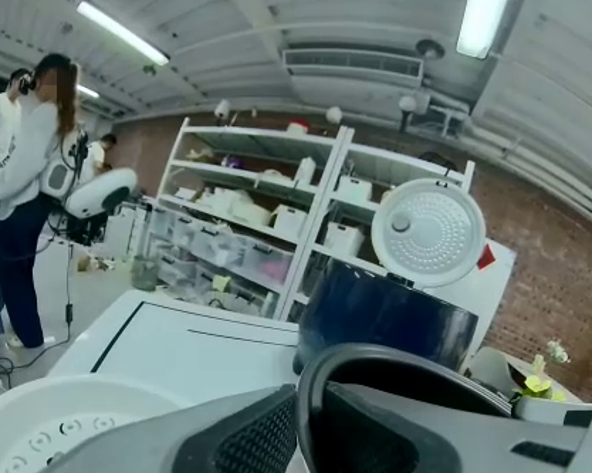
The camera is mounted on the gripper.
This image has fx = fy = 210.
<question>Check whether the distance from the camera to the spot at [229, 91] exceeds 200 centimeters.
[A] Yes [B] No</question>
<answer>A</answer>
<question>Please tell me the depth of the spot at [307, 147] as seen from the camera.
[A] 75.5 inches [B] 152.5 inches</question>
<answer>A</answer>
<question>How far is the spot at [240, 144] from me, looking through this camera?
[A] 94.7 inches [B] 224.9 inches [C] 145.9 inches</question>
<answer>A</answer>
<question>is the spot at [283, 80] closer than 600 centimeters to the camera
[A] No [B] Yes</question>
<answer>B</answer>
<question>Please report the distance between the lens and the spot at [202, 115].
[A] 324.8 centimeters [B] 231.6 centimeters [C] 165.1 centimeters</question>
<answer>A</answer>
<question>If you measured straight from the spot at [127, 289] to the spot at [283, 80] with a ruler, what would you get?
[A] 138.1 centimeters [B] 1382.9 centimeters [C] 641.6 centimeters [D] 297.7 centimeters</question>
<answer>D</answer>
